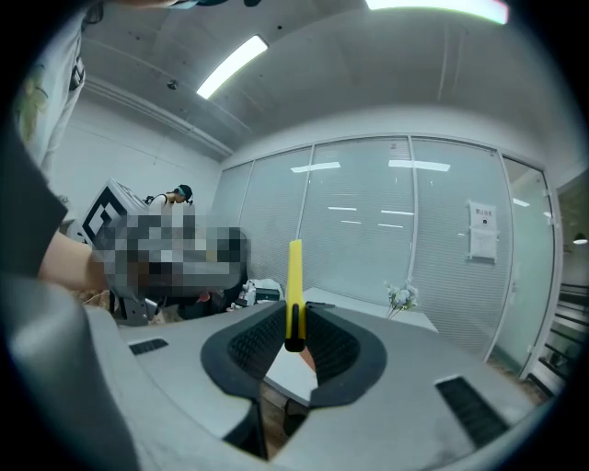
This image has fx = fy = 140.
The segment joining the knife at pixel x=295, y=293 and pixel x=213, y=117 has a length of 11.7 feet.
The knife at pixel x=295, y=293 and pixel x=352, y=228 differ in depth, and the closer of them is the knife at pixel x=295, y=293.
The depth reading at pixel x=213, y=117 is 7.0 feet.
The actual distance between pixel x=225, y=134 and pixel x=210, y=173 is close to 3.2 feet.
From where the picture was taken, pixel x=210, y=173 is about 8.9 feet away.
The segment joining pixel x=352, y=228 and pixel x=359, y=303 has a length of 2.2 feet.
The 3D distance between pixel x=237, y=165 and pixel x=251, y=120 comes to 3.6 feet.
